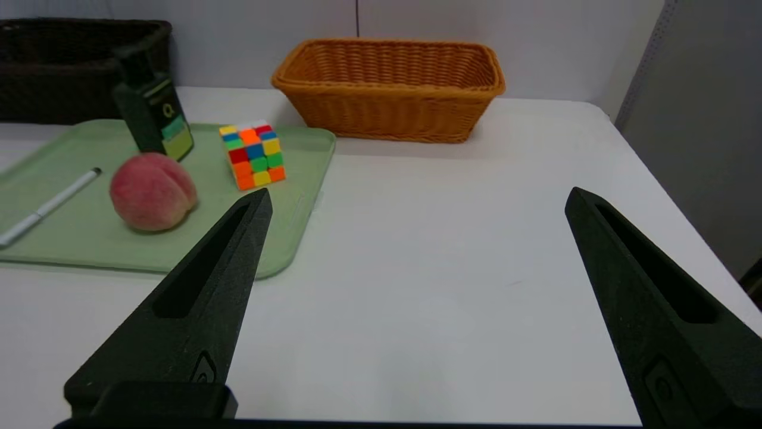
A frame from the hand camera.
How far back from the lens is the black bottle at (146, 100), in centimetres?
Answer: 41.6 centimetres.
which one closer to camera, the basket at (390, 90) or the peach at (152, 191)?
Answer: The peach.
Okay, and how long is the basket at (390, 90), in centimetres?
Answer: 26.7 centimetres.
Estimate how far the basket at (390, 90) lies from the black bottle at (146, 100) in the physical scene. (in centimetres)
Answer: 26.8 centimetres.
